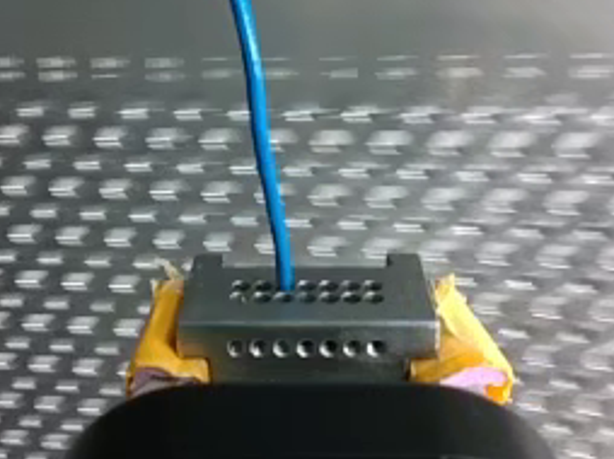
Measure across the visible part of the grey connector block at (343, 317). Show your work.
True size ≈ 4.0 cm
Opposite edges: (180, 317), (436, 317)
Size in the image = 436 − 180 = 256 px
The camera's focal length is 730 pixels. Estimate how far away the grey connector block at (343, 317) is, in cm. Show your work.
Distance = focal length × true size / size in the image = 730 × 4.0 / 256 = 11.4 cm
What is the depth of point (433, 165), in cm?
24.6
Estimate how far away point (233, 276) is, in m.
0.123
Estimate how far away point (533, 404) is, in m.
0.273
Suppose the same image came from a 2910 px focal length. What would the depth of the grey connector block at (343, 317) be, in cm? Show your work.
Distance = focal length × true size / size in the image = 2910 × 4.0 / 256 = 45.5 cm
